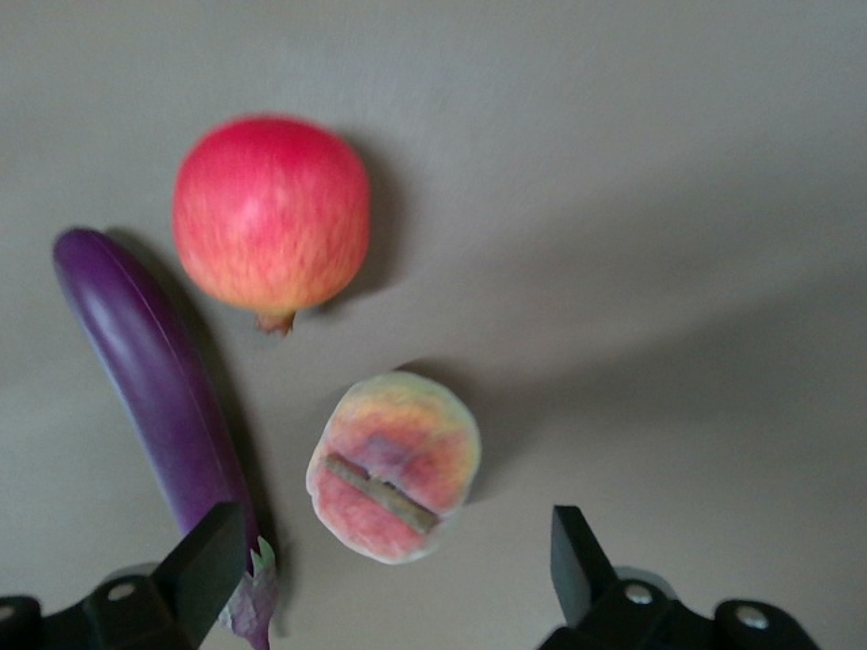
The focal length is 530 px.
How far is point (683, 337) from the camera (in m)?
0.23
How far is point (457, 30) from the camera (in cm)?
21.8
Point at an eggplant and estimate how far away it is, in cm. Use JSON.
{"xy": [157, 381], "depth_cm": 23.7}
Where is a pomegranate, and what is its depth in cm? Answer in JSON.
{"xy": [271, 218], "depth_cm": 17.8}
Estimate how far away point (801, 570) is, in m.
0.25
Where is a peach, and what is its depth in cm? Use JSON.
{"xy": [393, 467], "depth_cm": 20.5}
